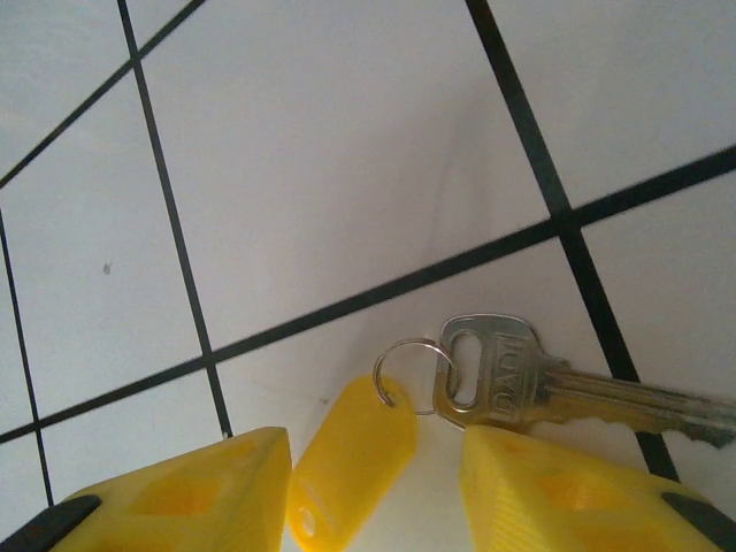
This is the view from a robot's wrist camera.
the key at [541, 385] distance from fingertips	3 cm.
